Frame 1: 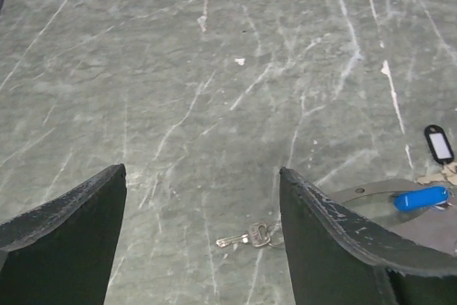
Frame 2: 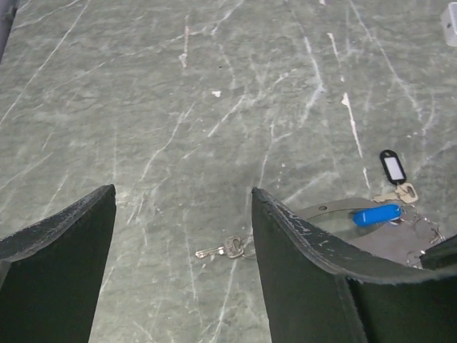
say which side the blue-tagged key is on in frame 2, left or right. right
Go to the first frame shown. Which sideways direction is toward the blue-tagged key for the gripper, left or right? right
